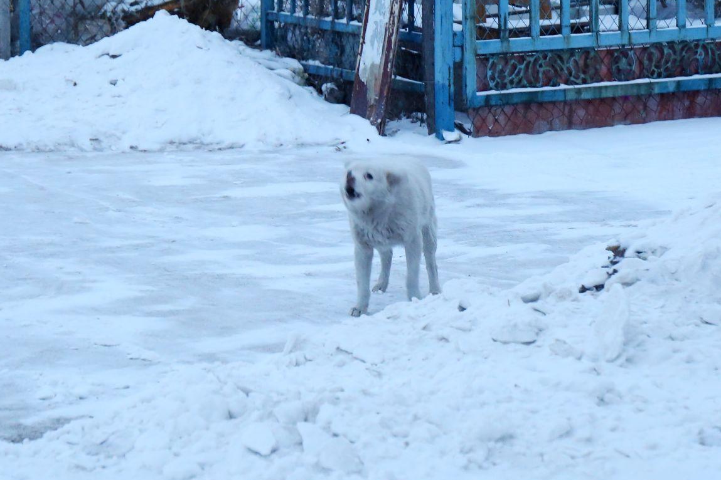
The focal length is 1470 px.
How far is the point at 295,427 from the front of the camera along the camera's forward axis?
13.7 feet

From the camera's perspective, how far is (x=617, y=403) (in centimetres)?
434

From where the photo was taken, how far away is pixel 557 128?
382 inches

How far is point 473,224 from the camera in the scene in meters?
7.27

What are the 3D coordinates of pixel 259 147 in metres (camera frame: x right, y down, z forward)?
(-0.62, -0.57, 9.09)

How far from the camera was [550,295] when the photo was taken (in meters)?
5.21

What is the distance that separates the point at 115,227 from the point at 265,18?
4.43 m

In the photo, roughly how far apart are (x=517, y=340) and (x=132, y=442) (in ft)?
4.39

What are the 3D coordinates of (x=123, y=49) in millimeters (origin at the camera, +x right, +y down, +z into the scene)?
(-1655, -1330, 10266)

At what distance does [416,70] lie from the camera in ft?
32.5

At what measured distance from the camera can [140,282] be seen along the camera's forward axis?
618 centimetres

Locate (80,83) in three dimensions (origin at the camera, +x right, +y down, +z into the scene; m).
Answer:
(-1.89, -1.07, 9.97)

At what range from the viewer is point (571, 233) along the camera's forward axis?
23.0ft

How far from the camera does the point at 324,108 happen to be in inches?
387
